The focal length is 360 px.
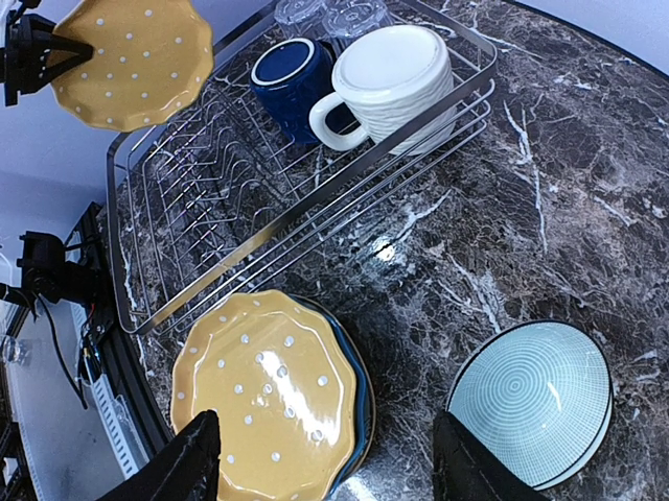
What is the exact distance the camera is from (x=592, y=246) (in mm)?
248

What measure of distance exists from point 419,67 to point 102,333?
533 millimetres

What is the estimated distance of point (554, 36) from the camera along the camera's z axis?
0.32 m

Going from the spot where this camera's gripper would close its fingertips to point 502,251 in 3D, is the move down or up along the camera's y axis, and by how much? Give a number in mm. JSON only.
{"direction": "up", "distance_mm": 52}

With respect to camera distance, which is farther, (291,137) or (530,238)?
(291,137)

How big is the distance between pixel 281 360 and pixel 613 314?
280 millimetres

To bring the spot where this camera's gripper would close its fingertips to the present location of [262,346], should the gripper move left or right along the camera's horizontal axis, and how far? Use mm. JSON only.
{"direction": "left", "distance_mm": 53}

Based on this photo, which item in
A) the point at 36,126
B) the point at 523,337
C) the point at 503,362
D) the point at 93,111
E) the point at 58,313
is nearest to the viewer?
the point at 523,337

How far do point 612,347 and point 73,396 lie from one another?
0.72m

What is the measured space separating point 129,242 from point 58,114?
280 millimetres

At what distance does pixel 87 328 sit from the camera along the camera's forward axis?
487 millimetres

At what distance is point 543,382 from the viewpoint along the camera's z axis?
20.8cm

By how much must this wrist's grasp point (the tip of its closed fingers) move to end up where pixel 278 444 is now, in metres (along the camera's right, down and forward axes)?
(-0.038, 0.104, 0.166)

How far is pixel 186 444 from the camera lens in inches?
2.85

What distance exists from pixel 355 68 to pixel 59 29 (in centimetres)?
30.1

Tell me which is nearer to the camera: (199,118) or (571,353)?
(571,353)

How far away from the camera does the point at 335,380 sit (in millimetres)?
252

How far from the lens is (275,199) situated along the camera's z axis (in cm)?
40.8

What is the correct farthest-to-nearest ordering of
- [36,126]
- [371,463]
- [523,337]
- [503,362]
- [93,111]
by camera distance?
1. [36,126]
2. [93,111]
3. [371,463]
4. [503,362]
5. [523,337]

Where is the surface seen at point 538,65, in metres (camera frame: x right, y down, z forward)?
(0.244, -0.212, 0.320)

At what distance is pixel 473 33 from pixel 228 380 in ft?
1.19

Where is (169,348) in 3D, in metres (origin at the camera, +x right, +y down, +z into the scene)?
(-0.192, 0.120, 0.405)

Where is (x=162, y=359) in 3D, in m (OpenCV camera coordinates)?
(-0.203, 0.136, 0.404)

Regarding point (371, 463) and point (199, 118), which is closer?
point (371, 463)

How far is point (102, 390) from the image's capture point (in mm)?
434

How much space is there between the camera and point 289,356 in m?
0.28

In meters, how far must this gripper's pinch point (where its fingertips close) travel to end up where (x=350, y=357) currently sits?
0.17
